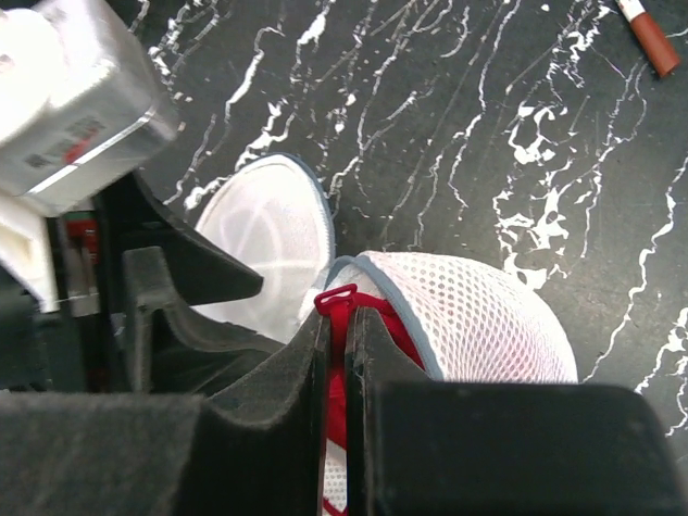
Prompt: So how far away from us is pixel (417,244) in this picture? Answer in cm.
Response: 32.0 cm

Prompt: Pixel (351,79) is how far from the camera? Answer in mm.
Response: 352 mm

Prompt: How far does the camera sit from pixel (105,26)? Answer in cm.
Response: 10.8 cm

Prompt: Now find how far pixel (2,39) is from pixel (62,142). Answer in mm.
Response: 26 mm

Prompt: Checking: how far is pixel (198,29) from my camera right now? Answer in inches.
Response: 15.9 in

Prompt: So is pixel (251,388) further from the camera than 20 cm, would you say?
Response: no

